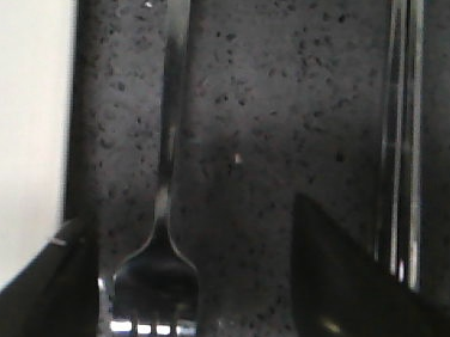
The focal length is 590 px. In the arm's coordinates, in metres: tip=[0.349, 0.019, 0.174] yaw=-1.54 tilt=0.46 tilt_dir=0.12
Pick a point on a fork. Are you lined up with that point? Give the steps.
Fork: at (154, 322)
Spot straight below the gripper: (208, 225)
Error right in the image: about -0.015 m
Error up in the image: about -0.025 m
Image right, in the arm's axes = (cos(yaw), sin(yaw)) = (cos(-1.54), sin(-1.54)) = (0.031, -1.000)
Image up, in the arm's axes = (-sin(yaw), cos(yaw)) = (1.000, 0.031)
Move = error right * image right + error up * image up = -0.015 * (0.031, -1.000) + (-0.025) * (1.000, 0.031) = (-0.025, 0.014) m
New position = tip + move = (0.349, 0.019) + (-0.025, 0.014) = (0.324, 0.033) m
Length of the move = sqrt((-0.025)^2 + 0.014^2) = 0.029 m
Lined up (within 0.02 m)? 0.029 >= 0.02, so no
